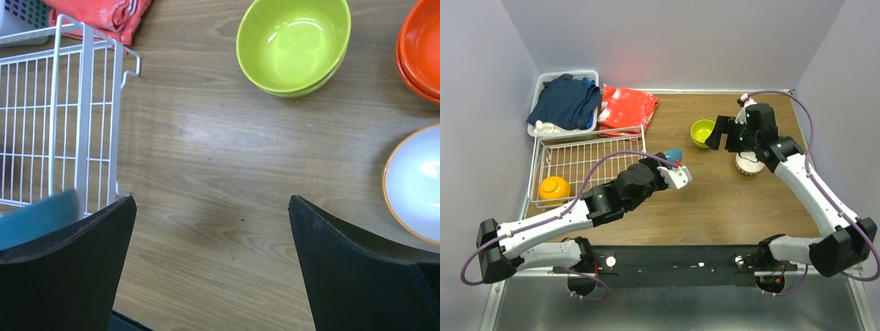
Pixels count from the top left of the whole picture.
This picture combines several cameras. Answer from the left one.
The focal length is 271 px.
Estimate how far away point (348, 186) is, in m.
0.318
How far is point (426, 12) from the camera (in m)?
0.240
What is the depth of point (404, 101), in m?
0.297
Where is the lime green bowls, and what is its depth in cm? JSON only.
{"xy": [293, 44], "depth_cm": 30.6}
